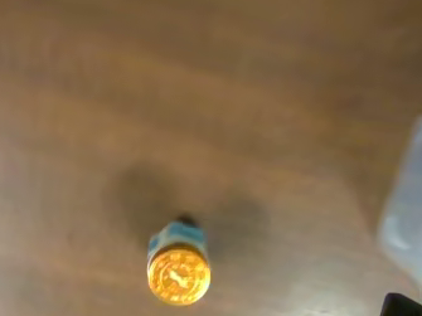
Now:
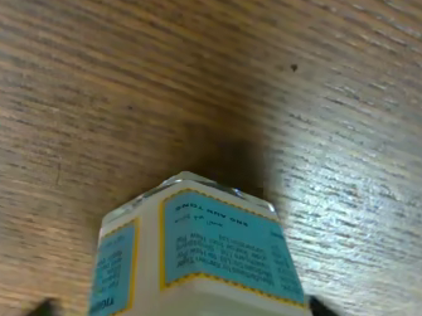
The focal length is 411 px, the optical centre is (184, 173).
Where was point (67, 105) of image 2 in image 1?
[139, 203]
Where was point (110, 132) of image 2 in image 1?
[150, 211]
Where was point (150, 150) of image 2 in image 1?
[162, 215]
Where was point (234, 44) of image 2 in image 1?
[181, 184]
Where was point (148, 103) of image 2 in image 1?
[160, 201]
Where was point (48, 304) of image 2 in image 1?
on the gripper
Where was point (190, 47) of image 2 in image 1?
[170, 186]
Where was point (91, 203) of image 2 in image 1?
[145, 235]
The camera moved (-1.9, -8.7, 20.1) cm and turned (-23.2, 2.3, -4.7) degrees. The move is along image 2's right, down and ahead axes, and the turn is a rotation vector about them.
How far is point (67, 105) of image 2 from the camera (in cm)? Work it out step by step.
In image 1: (139, 203)
Lens distortion: small
With the camera's turn undone = (139, 203) rotated by (23.2, -2.3, 4.7) degrees = (124, 26)
Disparity in y = 26 - 105 = -79 px
Pixels from centre = 26 - 173 = -147 px
Depth = (focal length × move down - pixels from centre × move ahead) / disparity = (411 × (-8.7) - (-147) × 20.1) / (-79) = (-3575.7 - (-2954.7)) / (-79) = -621 / (-79) = 7.9 cm
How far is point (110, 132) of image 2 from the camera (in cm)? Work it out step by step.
In image 1: (150, 211)
Lens distortion: small
With the camera's turn undone = (150, 211) rotated by (23.2, -2.3, 4.7) degrees = (135, 36)
Disparity in y = 36 - 132 = -96 px
Pixels from centre = 36 - 173 = -137 px
Depth = (focal length × move down - pixels from centre × move ahead) / disparity = (411 × (-8.7) - (-137) × 20.1) / (-96) = (-3575.7 - (-2753.7)) / (-96) = -822 / (-96) = 8.6 cm
